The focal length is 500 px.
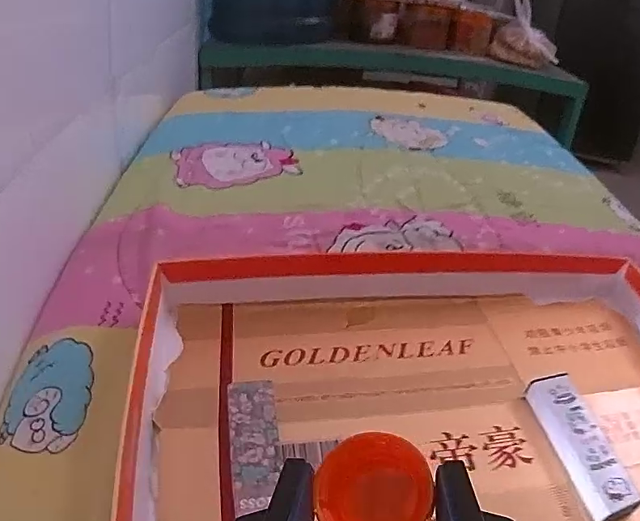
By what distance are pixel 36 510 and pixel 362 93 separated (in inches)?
24.82

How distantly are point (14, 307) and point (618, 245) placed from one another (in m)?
0.455

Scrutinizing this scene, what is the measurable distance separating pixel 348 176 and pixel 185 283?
0.696 feet

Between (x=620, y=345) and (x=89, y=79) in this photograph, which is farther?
(x=89, y=79)

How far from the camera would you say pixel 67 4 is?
0.303 meters

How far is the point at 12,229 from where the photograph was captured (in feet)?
0.842

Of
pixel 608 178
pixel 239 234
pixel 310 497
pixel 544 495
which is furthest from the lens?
pixel 608 178

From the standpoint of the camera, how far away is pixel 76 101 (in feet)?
1.138

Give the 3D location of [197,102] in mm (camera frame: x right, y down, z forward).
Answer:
(-161, -209, 621)

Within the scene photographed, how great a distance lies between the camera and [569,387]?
0.218 m

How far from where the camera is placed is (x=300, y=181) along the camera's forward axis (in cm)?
42.3

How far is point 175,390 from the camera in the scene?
227mm

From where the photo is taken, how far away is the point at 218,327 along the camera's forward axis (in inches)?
10.44

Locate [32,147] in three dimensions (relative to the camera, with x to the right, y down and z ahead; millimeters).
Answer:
(-185, -79, 280)

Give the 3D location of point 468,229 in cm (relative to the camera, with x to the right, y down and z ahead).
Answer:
(11.2, -2.5, 36.8)

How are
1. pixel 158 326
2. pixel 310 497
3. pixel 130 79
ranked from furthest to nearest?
pixel 130 79 → pixel 158 326 → pixel 310 497

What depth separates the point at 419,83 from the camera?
1570 millimetres

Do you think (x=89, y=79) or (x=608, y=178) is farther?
(x=608, y=178)

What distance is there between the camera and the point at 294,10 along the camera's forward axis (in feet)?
2.971

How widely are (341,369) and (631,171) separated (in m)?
2.372

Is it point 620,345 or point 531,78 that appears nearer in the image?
point 620,345

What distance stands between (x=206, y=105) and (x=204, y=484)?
1.701 ft

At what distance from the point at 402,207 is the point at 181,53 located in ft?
1.733
